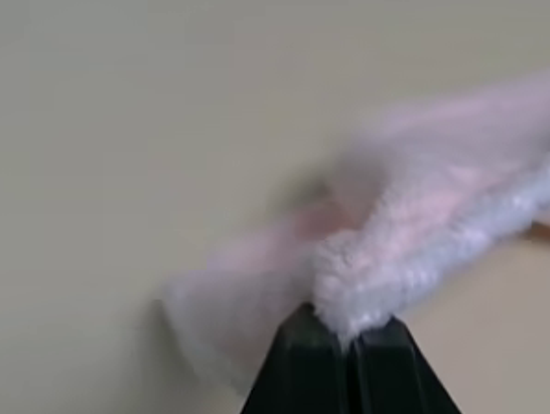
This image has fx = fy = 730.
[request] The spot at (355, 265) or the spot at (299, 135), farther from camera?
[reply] Between the spot at (355, 265) and the spot at (299, 135), the more distant from the lens is the spot at (299, 135).
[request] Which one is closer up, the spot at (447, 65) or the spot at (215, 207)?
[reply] The spot at (447, 65) and the spot at (215, 207) differ in depth, and the closer of them is the spot at (215, 207).
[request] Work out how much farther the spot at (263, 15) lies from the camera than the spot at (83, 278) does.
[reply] Relative to the camera, the spot at (263, 15) is deeper than the spot at (83, 278) by 10.3 centimetres.
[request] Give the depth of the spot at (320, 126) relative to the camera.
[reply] The camera is separated from the spot at (320, 126) by 33.8 centimetres.
